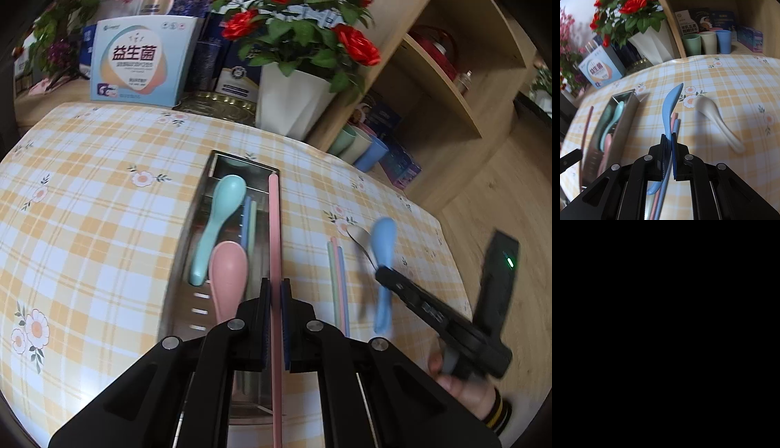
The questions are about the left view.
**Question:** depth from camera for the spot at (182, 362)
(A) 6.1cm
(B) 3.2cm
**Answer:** A

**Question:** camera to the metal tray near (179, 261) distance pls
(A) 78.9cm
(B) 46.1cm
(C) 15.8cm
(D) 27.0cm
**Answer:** C

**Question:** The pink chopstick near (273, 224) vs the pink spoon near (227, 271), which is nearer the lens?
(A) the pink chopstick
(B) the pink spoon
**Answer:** A

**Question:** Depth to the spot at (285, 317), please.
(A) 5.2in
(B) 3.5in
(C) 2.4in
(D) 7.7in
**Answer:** B

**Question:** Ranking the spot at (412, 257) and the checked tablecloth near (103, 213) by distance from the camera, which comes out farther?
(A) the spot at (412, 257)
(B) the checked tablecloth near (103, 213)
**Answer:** A

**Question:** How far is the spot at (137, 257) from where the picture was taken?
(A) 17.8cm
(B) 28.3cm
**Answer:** A

